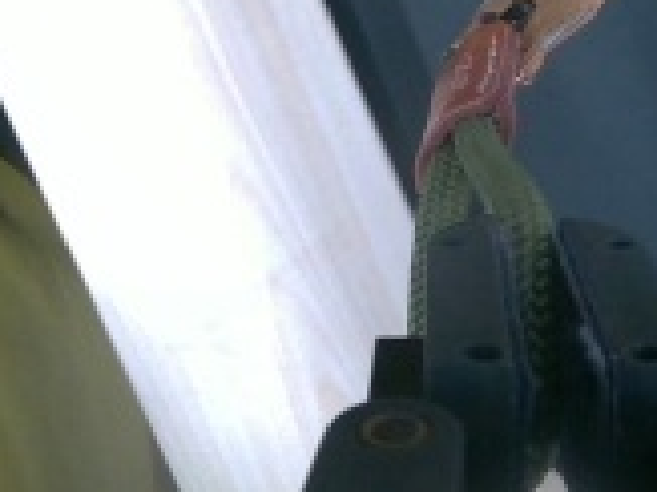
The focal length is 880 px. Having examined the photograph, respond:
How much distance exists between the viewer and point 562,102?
0.926 ft

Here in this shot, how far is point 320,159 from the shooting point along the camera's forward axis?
1.015 feet

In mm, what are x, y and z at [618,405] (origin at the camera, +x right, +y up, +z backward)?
(25, -14, -74)

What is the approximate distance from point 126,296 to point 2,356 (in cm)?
9.1

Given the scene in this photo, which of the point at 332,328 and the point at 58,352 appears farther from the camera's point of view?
the point at 58,352

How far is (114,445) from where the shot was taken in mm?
415

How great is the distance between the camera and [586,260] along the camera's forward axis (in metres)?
0.09

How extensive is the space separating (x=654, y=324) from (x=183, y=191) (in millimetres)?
260

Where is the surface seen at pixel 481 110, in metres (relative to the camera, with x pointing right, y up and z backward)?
(0.028, 0.025, -0.159)

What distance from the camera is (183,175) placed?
32.3 centimetres

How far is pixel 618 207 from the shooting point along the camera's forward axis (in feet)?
0.93

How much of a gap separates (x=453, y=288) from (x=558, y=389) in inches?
0.69

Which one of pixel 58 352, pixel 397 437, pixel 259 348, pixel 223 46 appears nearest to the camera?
pixel 397 437

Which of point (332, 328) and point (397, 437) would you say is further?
point (332, 328)

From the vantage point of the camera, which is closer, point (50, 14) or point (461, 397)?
point (461, 397)

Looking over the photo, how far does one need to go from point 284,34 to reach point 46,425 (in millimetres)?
209

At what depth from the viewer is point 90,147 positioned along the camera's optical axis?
330mm

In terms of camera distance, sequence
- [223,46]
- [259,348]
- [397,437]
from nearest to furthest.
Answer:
[397,437] < [223,46] < [259,348]

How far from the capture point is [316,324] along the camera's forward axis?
32.3 centimetres

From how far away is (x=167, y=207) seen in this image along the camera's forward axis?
0.33 meters

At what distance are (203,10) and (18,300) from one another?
0.545 ft

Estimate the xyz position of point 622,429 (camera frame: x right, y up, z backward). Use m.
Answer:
(0.026, -0.016, -0.074)

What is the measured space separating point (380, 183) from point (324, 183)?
0.02m
